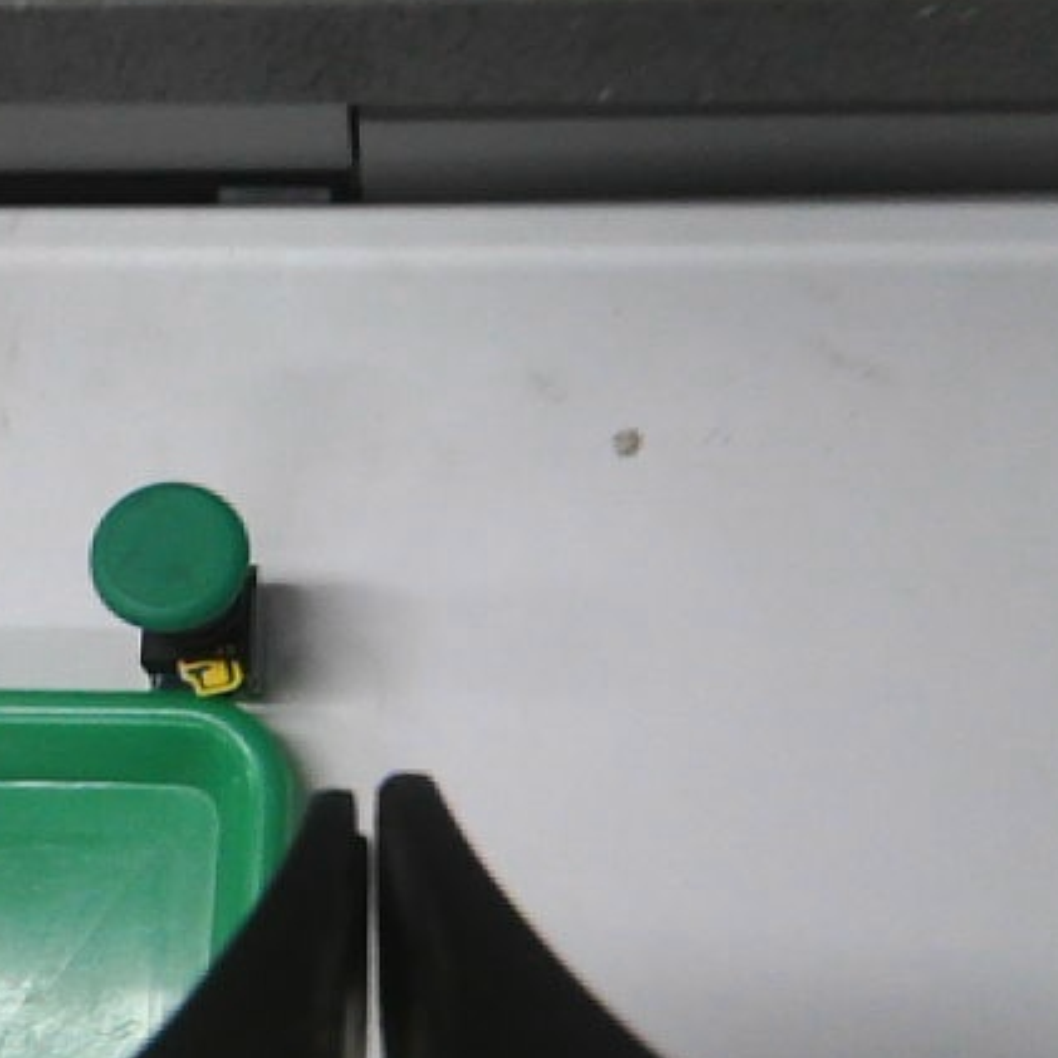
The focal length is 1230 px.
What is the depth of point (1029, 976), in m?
0.319
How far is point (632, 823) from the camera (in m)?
0.338
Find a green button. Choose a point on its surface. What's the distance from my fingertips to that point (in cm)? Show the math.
Where the fingertips would meet: at (390, 878), depth ≈ 11.7 cm
Green button: at (169, 561), depth ≈ 29.2 cm
Ahead = object depth - fingertip depth = 29.2 - 11.7 = 17.5 cm
Right of the fingertips ≈ -4.8 cm
Down from the fingertips ≈ -2.7 cm
Distance = √(ahead² + right² + down²) = √(17.5² + (-4.8)² + (-2.7)²) = 18.3 cm
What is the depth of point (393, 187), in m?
0.430
